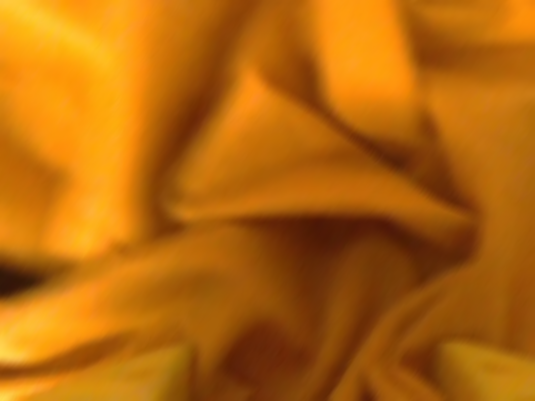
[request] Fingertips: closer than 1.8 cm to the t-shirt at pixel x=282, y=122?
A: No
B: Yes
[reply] A: No
